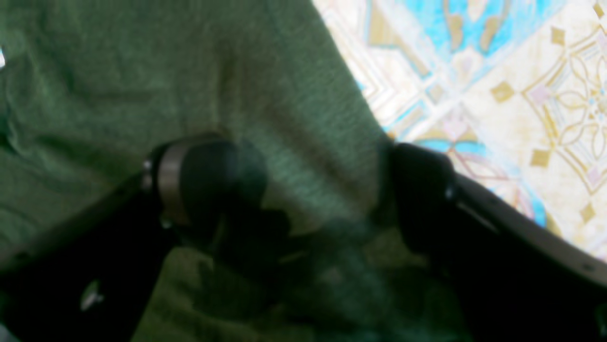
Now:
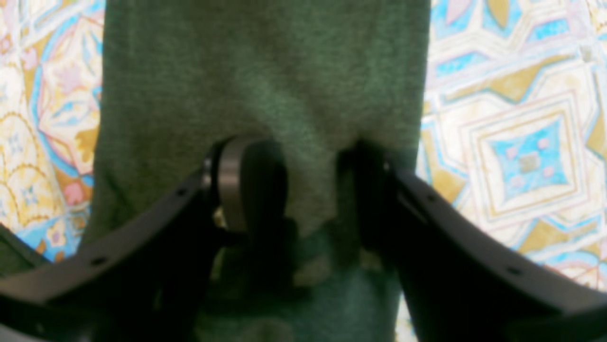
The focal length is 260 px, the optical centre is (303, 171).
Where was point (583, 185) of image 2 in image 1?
[379, 82]
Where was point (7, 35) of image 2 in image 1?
out of view
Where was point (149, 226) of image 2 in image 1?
on the gripper
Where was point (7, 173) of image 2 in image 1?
out of view
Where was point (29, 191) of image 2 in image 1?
out of view
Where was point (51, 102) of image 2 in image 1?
out of view
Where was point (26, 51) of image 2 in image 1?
out of view
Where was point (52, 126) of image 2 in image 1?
out of view
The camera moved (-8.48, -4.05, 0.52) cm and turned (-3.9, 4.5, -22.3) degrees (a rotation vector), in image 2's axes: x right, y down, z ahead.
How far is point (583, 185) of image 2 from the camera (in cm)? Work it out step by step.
Match in image 1: (379, 82)
Lens distortion: small
Corrected for the turn = (379, 82) rotated by (3.9, -4.5, 22.3) degrees = (390, 97)
Shift in x = 390 - 583 = -193 px
Pixels from centre = 390 - 303 = 87 px
Depth = (focal length · move right - pixels from centre · move ahead) / shift = (260 · (-8.48) - 87 · 0.52) / (-193) = (-2204.8 - 45.24) / (-193) = -2250.04 / (-193) = 11.7 cm
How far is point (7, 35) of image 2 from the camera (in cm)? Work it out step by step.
Match in image 1: out of view, so can't triangulate
Depth ≈ 12.4 cm
